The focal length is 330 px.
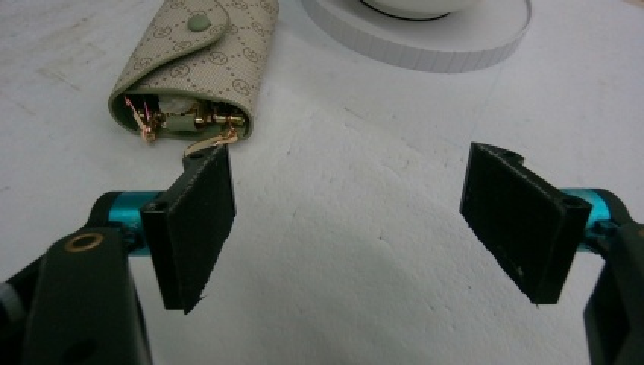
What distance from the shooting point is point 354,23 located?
0.202 m

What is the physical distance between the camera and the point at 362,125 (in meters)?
0.172

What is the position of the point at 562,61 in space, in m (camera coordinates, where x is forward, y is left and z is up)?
(0.224, -0.165, 0.082)

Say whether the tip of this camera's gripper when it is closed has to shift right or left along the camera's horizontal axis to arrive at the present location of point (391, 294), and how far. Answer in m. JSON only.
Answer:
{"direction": "right", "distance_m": 0.018}

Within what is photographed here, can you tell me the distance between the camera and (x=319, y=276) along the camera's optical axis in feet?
0.415

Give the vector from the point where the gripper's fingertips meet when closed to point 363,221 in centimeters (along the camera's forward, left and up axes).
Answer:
(2.9, -0.9, -1.0)

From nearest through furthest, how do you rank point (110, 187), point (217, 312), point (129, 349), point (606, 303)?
1. point (129, 349)
2. point (606, 303)
3. point (217, 312)
4. point (110, 187)

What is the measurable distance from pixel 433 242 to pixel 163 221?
0.356 feet

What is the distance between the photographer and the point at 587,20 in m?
0.259

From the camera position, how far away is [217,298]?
11.9 cm

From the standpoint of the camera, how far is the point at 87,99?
0.165 m

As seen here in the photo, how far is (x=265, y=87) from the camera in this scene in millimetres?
182

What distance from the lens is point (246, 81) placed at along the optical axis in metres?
0.153

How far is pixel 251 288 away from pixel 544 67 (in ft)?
0.753

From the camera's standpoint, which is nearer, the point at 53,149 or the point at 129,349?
the point at 129,349

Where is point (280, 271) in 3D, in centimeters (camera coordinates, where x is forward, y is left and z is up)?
(12.6, 1.6, -3.4)

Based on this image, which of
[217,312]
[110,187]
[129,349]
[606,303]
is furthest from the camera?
[110,187]

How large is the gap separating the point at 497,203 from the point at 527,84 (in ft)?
0.520

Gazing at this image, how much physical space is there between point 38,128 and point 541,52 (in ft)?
0.990

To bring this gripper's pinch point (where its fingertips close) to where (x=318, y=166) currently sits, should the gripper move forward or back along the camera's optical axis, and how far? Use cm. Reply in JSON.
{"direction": "forward", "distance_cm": 4.3}

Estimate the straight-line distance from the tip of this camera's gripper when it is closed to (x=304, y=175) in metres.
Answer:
0.044

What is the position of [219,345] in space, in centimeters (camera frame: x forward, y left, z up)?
(11.0, 3.4, -5.5)

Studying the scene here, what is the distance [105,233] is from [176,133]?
0.315 ft

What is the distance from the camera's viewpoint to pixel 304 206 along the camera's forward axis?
143mm

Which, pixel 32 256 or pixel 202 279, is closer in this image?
pixel 202 279

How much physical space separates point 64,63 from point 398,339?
215mm

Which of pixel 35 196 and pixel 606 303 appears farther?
pixel 35 196
